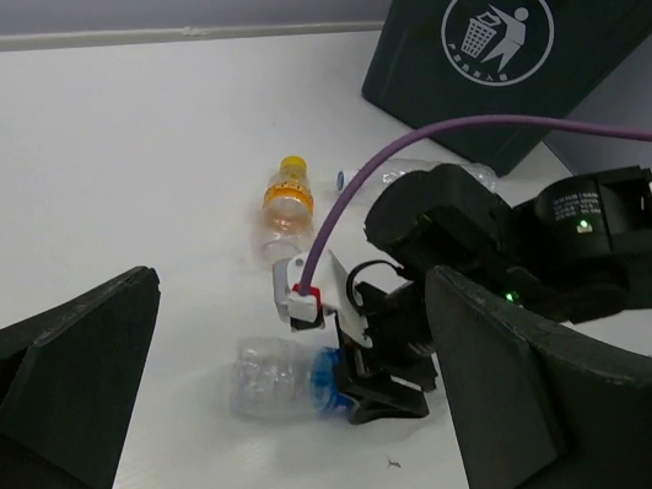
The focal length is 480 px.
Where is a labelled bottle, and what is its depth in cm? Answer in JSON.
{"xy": [287, 205], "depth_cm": 51.8}
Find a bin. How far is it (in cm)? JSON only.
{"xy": [513, 12], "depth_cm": 53.8}
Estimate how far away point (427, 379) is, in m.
0.371
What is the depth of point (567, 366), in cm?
7.2
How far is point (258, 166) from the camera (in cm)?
59.9
